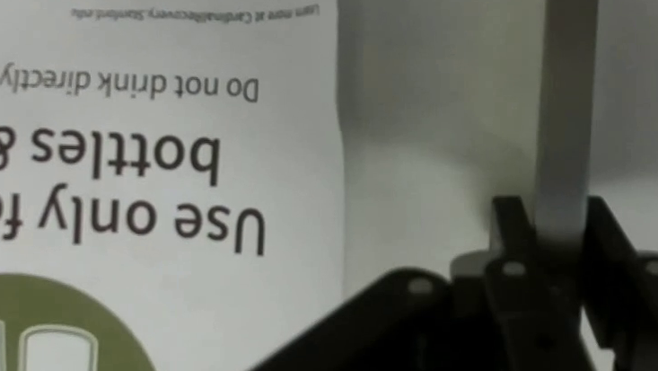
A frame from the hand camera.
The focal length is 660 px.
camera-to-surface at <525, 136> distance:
0.193 metres.
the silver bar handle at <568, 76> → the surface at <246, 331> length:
0.124 metres.
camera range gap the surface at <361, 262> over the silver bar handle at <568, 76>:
0.058 metres.
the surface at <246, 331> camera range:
0.209 metres.
